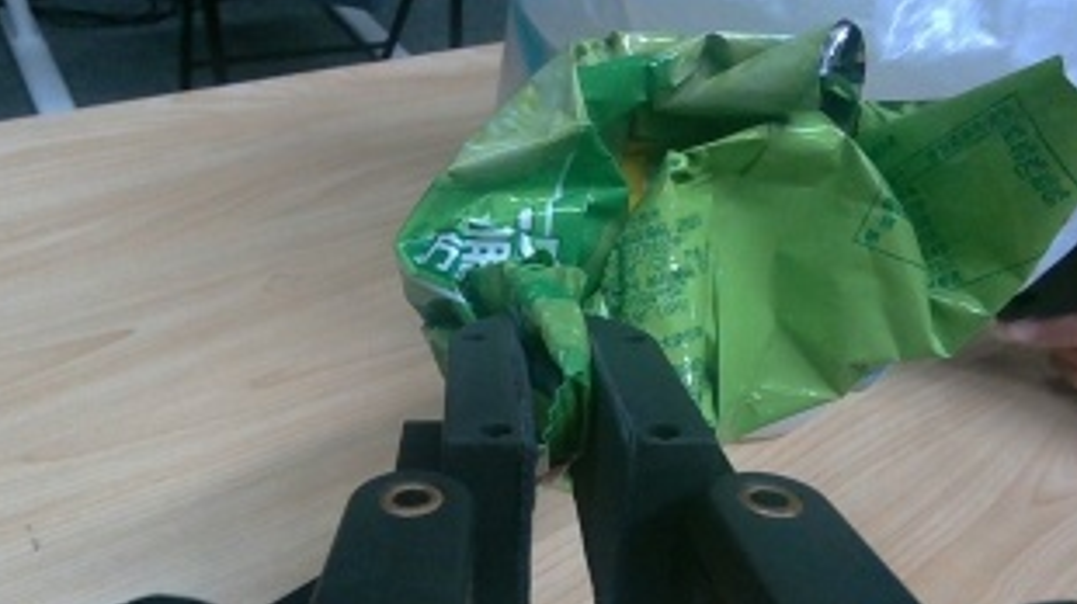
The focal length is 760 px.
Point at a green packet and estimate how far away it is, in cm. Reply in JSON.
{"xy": [689, 192], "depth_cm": 12.1}
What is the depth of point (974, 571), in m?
0.318
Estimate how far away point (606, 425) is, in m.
0.087
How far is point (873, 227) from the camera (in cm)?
11.9
